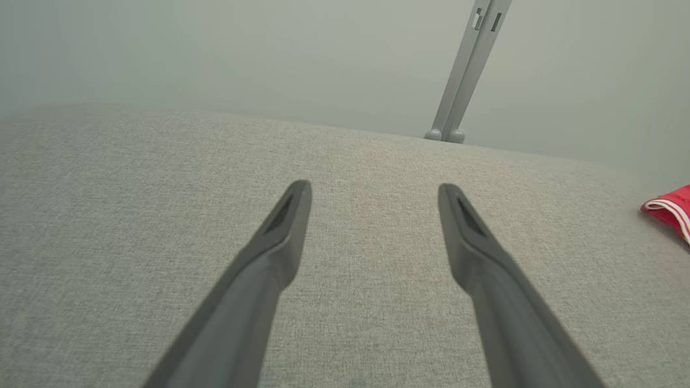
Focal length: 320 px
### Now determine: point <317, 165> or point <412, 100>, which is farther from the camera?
Point <412, 100>

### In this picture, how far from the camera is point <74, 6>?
~502mm

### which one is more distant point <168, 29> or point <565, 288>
Point <168, 29>

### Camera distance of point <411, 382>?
~172mm

